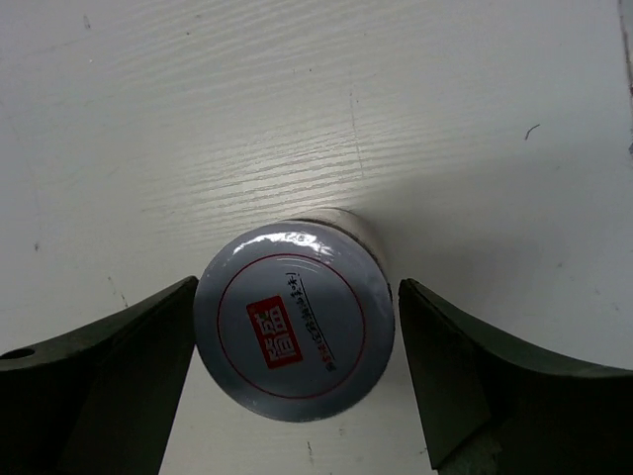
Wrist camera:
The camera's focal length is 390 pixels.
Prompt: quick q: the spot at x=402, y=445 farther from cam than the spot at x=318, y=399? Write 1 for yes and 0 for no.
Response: 1

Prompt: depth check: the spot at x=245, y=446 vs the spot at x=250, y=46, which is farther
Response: the spot at x=245, y=446

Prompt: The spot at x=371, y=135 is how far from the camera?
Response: 19.5 cm

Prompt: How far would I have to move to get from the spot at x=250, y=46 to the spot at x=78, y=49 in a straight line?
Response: 9.8 cm

